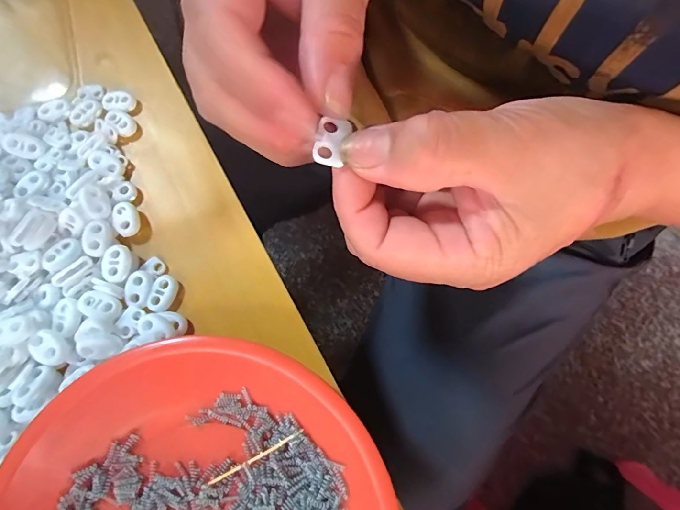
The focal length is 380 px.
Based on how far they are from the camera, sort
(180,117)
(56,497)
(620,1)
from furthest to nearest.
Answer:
1. (180,117)
2. (56,497)
3. (620,1)

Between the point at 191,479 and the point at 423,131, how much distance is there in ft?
0.668

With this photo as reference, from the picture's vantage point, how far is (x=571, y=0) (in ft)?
0.457

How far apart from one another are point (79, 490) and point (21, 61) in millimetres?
402

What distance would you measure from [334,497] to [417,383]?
11.7 centimetres

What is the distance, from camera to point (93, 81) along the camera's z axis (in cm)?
26.5

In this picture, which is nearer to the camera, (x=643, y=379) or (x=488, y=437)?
(x=488, y=437)

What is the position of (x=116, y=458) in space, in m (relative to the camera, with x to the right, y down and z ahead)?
(-0.119, 0.109, 0.201)

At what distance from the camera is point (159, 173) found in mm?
248

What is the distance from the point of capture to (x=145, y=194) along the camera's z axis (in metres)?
0.244

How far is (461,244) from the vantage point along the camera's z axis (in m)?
0.127

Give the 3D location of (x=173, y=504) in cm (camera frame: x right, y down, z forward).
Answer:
(-8.5, 12.8, 19.3)

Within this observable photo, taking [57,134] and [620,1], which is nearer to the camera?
[620,1]

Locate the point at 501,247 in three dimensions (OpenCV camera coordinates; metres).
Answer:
(0.054, -0.002, 0.125)

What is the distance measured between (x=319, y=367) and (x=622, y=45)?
199mm

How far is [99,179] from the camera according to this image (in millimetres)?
237

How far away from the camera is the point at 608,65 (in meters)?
0.150

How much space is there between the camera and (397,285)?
35.4cm

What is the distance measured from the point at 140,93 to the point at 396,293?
0.847ft

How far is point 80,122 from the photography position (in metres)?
0.252

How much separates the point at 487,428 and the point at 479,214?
208 millimetres

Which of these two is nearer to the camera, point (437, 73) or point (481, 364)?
point (437, 73)

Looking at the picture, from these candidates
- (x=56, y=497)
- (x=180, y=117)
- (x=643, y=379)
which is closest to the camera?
(x=56, y=497)
